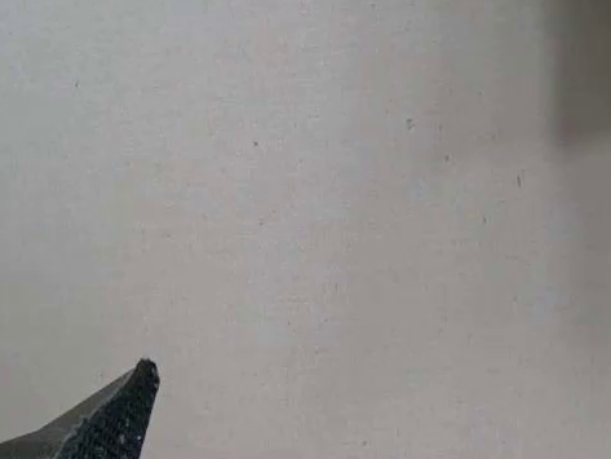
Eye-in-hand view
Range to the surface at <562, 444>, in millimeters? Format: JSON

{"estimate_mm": 494}

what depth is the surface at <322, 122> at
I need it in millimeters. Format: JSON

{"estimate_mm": 451}

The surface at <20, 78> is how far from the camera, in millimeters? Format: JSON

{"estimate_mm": 470}

